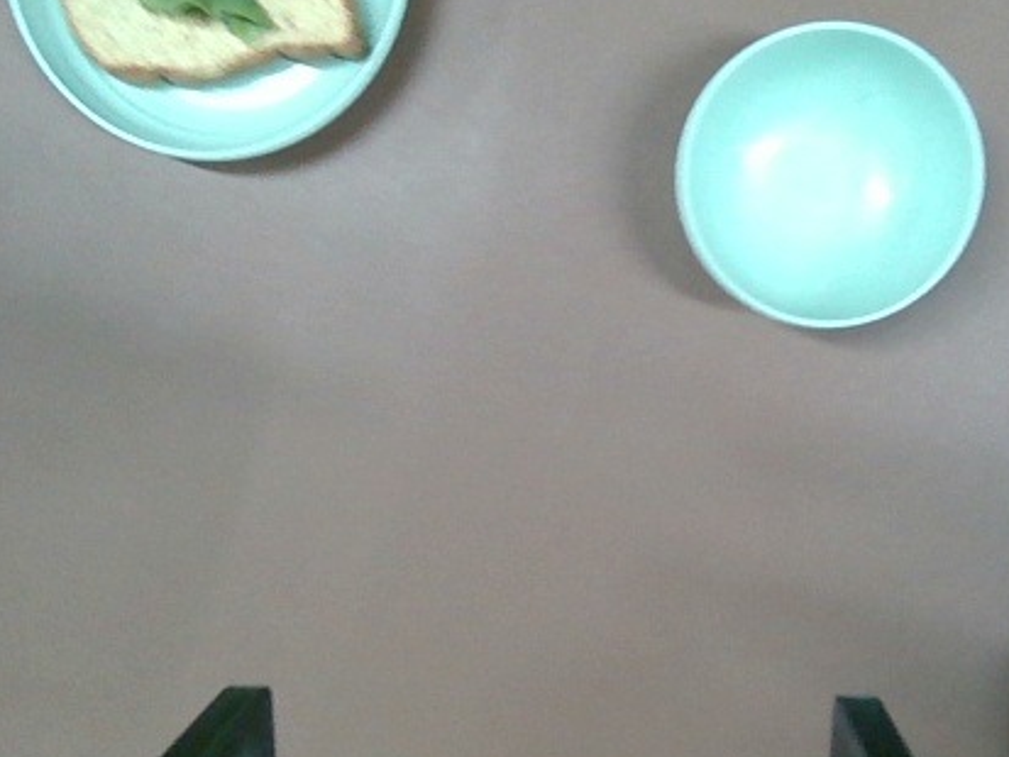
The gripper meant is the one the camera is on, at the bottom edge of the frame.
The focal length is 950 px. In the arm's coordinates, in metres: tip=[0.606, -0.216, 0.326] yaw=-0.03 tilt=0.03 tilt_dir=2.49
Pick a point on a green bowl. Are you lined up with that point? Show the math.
Green bowl: pixel (831, 159)
Going straight down, the gripper lands at: (610, 463)
Offset right in the picture ~ 0.113 m
Offset up in the picture ~ 0.150 m
Picture right, in the arm's axes = (cos(yaw), sin(yaw)) = (cos(-0.03), sin(-0.03)) = (1.000, -0.030)
Picture up, in the arm's axes = (-sin(yaw), cos(yaw)) = (0.030, 1.000)
Move = offset right * picture right + offset up * picture up = 0.113 * (1.000, -0.030) + 0.150 * (0.030, 1.000) = (0.118, 0.147) m
New position = tip + move = (0.606, -0.216) + (0.118, 0.147) = (0.724, -0.069) m
Distance to move = sqrt(0.118**2 + 0.147**2) = 0.189 m
Lined up (within 0.02 m)? 0.189 >= 0.02, so no
